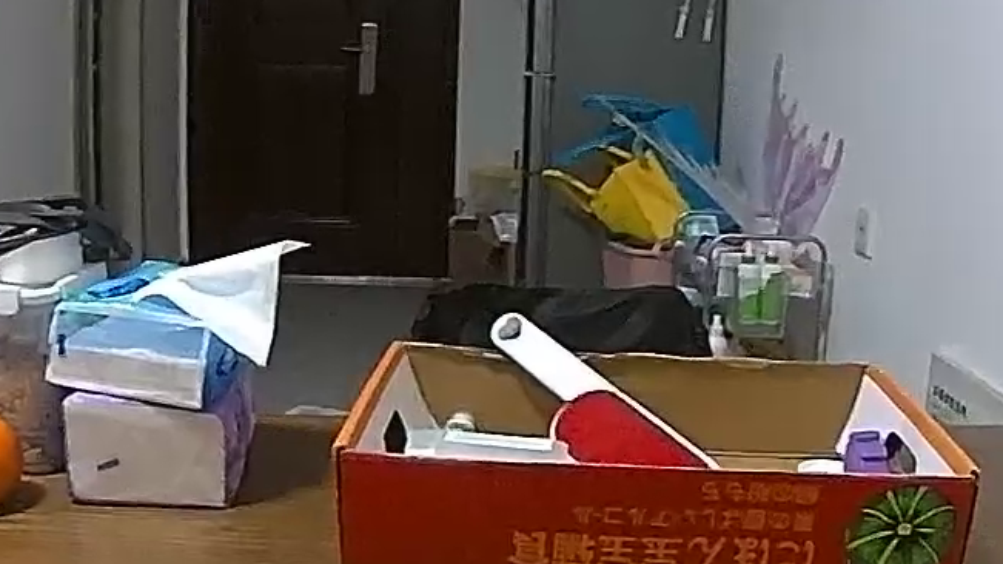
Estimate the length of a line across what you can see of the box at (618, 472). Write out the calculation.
Real size ≈ 32.2 cm
Opposite edges: (337, 459), (975, 490)
Size in the image = √((975 - 337)² + (490 - 459)²) = 639 px
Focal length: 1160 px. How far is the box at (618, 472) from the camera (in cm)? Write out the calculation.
Depth = focal length · real size / size in the image = 1160 · 32.2 / 639 = 58.5 cm
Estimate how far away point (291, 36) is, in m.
4.748
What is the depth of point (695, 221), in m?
2.598
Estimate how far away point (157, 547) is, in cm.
60.3
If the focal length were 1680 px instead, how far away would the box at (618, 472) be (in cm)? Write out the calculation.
Depth = focal length · real size / size in the image = 1680 · 32.2 / 639 = 84.7 cm
